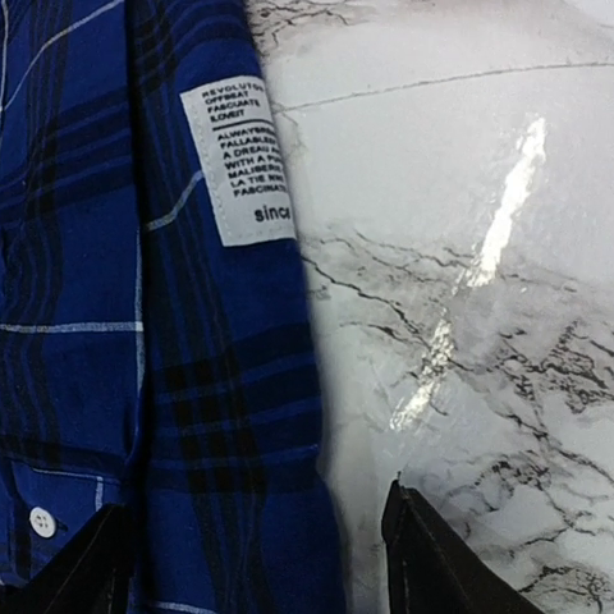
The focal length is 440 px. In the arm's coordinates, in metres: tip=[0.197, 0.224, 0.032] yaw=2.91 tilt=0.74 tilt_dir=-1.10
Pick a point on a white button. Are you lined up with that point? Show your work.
White button: at (42, 523)
Where the gripper would land if lowered straight down: (278, 505)
Offset right in the picture ≈ -0.091 m
Offset up in the picture ≈ -0.025 m
Picture right, in the arm's axes = (cos(yaw), sin(yaw)) = (cos(2.91), sin(2.91)) = (-0.973, 0.230)
Picture up, in the arm's axes = (-sin(yaw), cos(yaw)) = (-0.230, -0.973)
Move = offset right × picture right + offset up × picture up = -0.091 × (-0.973, 0.230) + (-0.025) × (-0.230, -0.973) = (0.094, 0.003) m
Target = tip + move = (0.197, 0.224) + (0.094, 0.003) = (0.291, 0.227) m
Distance to move = √(0.094² + 0.003²) = 0.094 m
Lined up (within 0.02 m)? 0.094 ≥ 0.02, so no
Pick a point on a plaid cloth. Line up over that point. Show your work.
Plaid cloth: at (105, 354)
Where the gripper would land if lowered straight down: (278, 505)
Offset right in the picture ≈ -0.055 m
Offset up in the picture ≈ 0.040 m
Picture right, in the arm's axes = (cos(yaw), sin(yaw)) = (cos(2.91), sin(2.91)) = (-0.973, 0.230)
Picture up, in the arm's axes = (-sin(yaw), cos(yaw)) = (-0.230, -0.973)
Move = offset right × picture right + offset up × picture up = -0.055 × (-0.973, 0.230) + 0.040 × (-0.230, -0.973) = (0.044, -0.052) m
Target = tip + move = (0.197, 0.224) + (0.044, -0.052) = (0.241, 0.172) m
Distance to move = √(0.044² + (-0.052)²) = 0.068 m
Lined up to begin with (within 0.02 m)? 0.068 ≥ 0.02, so no
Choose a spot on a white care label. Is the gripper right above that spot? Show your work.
White care label: at (230, 118)
Where the gripper would land if lowered straight down: (278, 505)
Offset right in the picture ≈ -0.010 m
Offset up in the picture ≈ 0.104 m
Picture right, in the arm's axes = (cos(yaw), sin(yaw)) = (cos(2.91), sin(2.91)) = (-0.973, 0.230)
Picture up, in the arm's axes = (-sin(yaw), cos(yaw)) = (-0.230, -0.973)
Move = offset right × picture right + offset up × picture up = -0.010 × (-0.973, 0.230) + 0.104 × (-0.230, -0.973) = (-0.014, -0.103) m
Target = tip + move = (0.197, 0.224) + (-0.014, -0.103) = (0.183, 0.121) m
Distance to move = √((-0.014)² + (-0.103)²) = 0.104 m
Lined up (within 0.02 m)? 0.104 ≥ 0.02, so no
